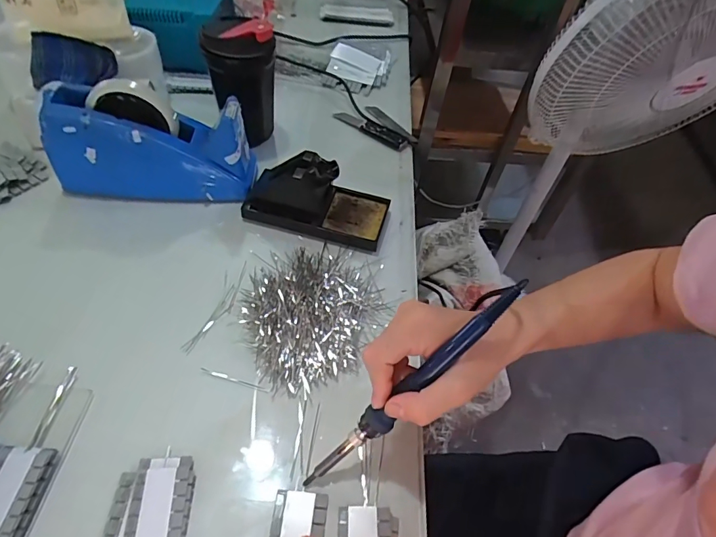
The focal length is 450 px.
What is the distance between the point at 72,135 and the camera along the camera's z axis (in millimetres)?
467

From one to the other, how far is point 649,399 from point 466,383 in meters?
1.361

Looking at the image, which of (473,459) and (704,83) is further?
(704,83)

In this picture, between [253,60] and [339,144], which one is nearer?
[253,60]

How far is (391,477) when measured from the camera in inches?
14.79

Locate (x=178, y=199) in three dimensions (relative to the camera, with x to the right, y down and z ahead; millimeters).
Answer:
(-209, -80, 527)

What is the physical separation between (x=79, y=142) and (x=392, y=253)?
35.0 centimetres

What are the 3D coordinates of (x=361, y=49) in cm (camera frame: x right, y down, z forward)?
(0.6, -37.3, 77.2)

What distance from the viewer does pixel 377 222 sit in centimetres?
52.9

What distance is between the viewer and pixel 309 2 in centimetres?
86.3

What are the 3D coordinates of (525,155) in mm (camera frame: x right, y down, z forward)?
(504, -341, 1362)

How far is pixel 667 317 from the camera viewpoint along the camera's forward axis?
0.413 meters

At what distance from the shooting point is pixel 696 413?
1328 mm

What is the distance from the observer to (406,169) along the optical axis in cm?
62.6

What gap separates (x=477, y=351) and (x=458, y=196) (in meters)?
1.279

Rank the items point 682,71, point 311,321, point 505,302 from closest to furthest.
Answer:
1. point 505,302
2. point 311,321
3. point 682,71

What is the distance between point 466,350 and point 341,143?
428 millimetres

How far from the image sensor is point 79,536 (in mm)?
369

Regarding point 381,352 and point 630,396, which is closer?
point 381,352

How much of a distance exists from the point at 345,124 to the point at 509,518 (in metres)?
0.551

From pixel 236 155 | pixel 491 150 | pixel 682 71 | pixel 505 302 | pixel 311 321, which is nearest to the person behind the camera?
pixel 505 302

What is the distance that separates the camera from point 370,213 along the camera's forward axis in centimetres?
53.6

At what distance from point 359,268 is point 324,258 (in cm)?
4.1
